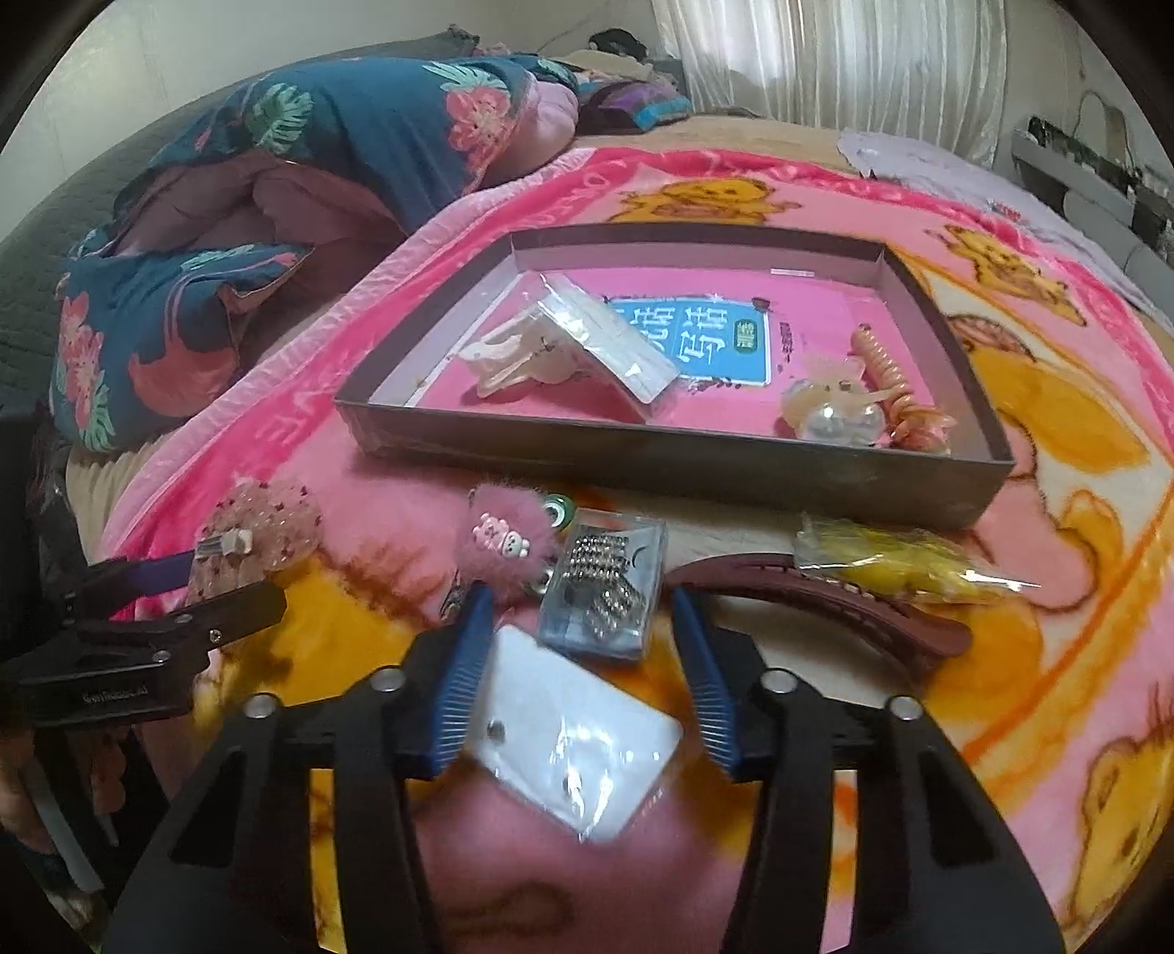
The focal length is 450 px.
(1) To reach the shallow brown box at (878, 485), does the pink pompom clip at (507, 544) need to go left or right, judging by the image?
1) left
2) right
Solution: 2
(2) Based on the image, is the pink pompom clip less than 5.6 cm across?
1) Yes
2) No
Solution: 1
